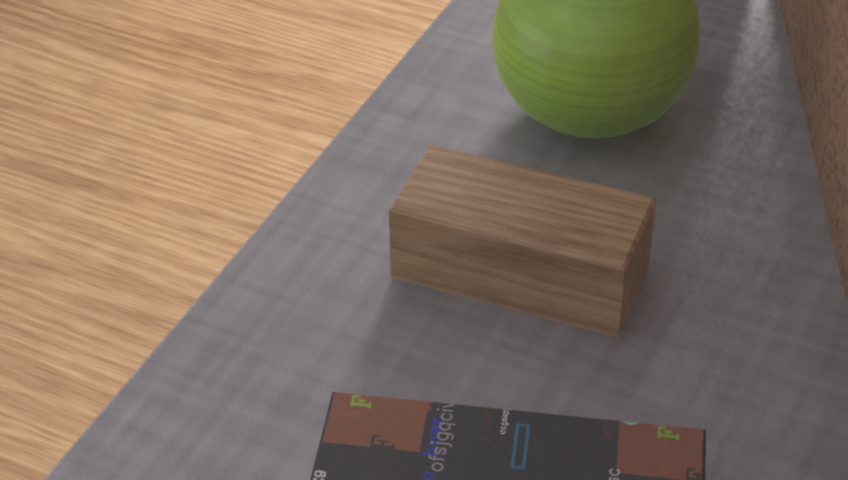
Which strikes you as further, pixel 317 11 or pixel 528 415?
pixel 317 11

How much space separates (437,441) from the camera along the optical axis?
35.3 cm

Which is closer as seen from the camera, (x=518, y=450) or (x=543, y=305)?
(x=518, y=450)

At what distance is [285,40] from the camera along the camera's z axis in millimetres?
1789

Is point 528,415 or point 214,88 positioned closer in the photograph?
point 528,415

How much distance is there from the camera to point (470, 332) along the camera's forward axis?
42.5cm

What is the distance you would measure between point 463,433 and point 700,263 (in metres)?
0.119

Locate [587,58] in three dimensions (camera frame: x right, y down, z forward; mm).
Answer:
(46, -51, 448)

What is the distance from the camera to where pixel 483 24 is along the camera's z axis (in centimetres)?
53.3

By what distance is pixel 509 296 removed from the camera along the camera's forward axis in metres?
0.427

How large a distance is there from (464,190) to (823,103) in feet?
0.381

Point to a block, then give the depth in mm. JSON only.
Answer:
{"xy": [522, 239], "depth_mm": 414}

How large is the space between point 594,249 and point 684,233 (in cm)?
5.3

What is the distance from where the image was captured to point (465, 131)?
490 millimetres

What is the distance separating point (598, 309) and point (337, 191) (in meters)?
0.094

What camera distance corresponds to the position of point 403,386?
41.1 centimetres

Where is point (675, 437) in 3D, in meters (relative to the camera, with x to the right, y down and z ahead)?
(0.056, 0.044, 0.353)

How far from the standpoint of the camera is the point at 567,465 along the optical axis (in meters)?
0.348
